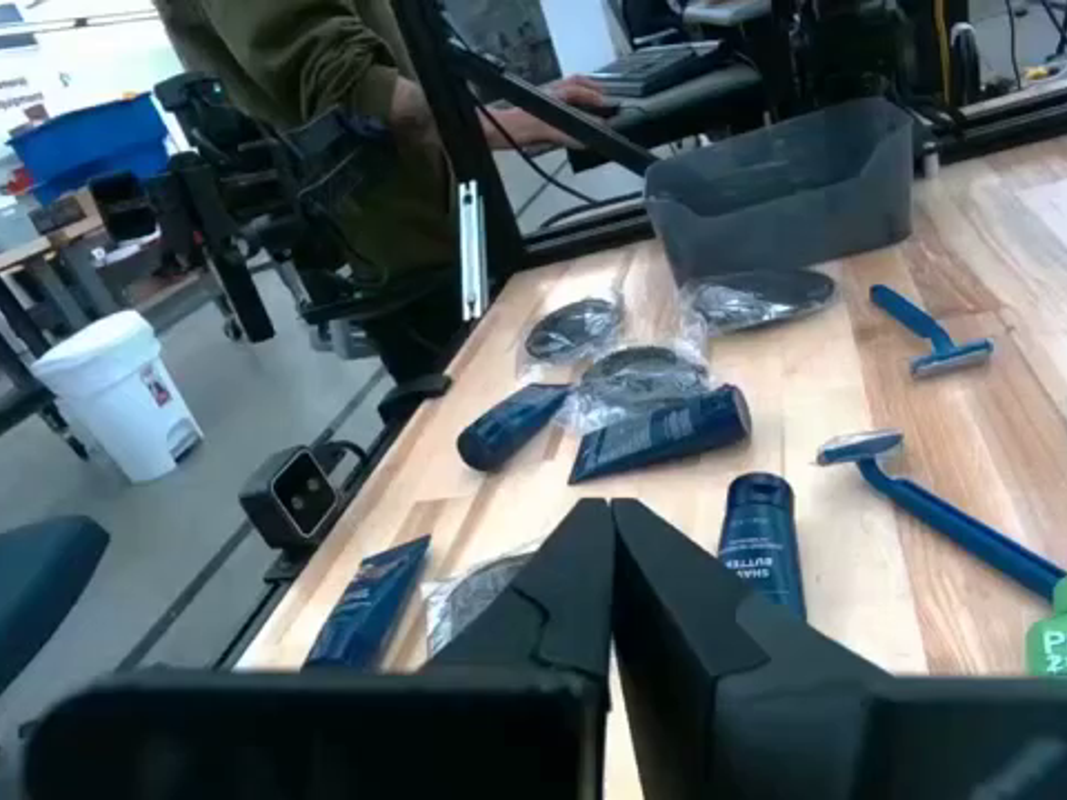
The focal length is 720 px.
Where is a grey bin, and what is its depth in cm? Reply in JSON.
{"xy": [770, 181], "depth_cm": 66.8}
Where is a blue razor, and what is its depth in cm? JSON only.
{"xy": [952, 356], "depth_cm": 37.8}
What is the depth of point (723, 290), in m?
0.549
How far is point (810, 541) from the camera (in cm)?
30.3
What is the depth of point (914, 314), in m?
0.426
